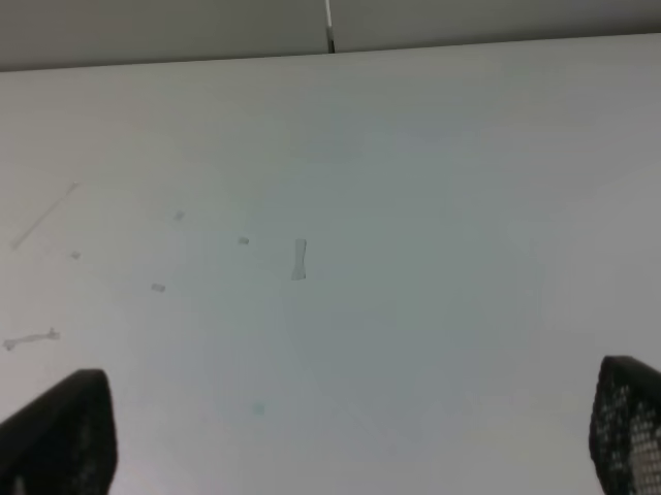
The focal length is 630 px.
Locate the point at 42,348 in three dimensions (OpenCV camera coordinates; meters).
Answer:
(-0.206, 0.071, 0.452)

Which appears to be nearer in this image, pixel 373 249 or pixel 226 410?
pixel 226 410

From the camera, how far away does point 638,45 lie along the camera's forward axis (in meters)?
0.610

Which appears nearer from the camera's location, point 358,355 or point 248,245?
point 358,355

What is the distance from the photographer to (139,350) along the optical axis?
0.443m

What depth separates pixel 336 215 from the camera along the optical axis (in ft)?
1.668

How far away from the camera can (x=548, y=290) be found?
44.1cm

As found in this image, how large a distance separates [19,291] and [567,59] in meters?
0.526

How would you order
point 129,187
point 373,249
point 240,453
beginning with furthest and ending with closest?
point 129,187, point 373,249, point 240,453

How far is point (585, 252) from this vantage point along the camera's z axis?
1.508ft

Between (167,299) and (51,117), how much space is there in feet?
0.923

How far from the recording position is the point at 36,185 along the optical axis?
568 millimetres

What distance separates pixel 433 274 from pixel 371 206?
0.085 meters

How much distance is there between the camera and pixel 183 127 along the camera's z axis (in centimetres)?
60.0

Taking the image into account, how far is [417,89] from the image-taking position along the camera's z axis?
1.974 feet

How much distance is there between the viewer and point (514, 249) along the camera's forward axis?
1.534 feet

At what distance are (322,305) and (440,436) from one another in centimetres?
12.4

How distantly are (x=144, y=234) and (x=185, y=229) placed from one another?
0.034 m

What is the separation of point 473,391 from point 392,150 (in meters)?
0.236

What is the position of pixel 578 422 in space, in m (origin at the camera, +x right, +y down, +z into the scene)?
(0.147, 0.104, 0.379)

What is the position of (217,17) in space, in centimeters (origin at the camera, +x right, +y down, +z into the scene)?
(-11.2, -22.4, 61.3)

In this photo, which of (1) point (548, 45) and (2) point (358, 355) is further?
(1) point (548, 45)

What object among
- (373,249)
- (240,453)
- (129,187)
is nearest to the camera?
(240,453)
